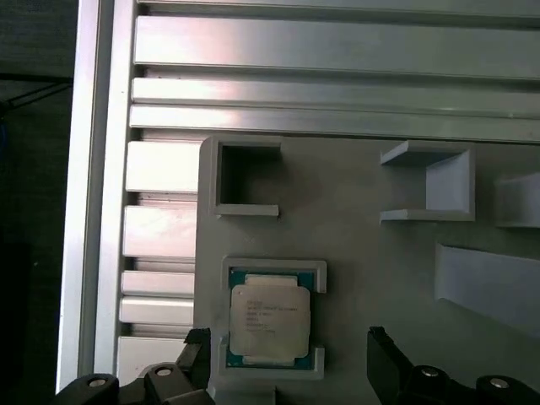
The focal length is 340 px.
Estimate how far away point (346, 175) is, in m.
0.20
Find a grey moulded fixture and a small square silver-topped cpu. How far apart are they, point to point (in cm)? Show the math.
Grey moulded fixture: at (432, 175), depth ≈ 19.1 cm
Small square silver-topped cpu: at (271, 322), depth ≈ 18.0 cm
Difference across the image ≈ 12.3 cm
Depth difference = 19.1 − 18.0 = 1.1 cm
Total distance = √(difference across the image² + depth difference²) = √(12.3² + 1.1²) = 12.3 cm
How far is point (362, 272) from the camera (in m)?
0.20
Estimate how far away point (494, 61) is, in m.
0.21
